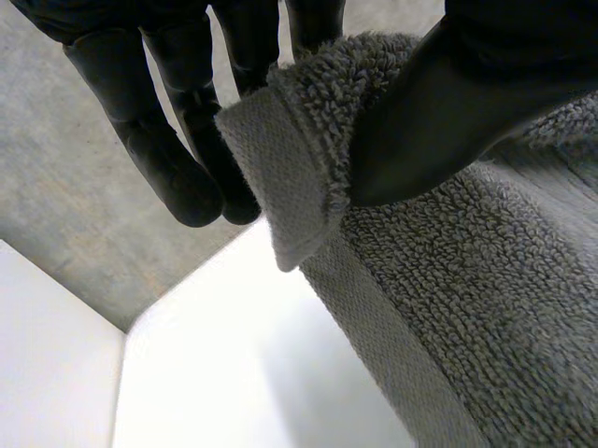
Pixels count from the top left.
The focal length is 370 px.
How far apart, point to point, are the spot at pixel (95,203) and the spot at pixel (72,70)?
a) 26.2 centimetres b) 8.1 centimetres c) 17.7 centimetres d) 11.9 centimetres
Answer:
c
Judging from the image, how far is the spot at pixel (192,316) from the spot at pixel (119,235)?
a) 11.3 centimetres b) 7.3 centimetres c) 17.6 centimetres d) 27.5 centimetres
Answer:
c
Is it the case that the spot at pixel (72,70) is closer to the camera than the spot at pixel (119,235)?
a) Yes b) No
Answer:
a
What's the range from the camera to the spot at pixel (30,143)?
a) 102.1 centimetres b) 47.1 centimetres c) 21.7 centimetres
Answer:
b
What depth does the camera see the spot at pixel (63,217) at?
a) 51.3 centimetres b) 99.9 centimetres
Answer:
a
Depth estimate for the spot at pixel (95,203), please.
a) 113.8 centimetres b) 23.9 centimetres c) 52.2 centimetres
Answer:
c
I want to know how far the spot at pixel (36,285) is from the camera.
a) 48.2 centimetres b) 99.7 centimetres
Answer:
a
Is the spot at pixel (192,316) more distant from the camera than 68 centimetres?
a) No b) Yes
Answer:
a
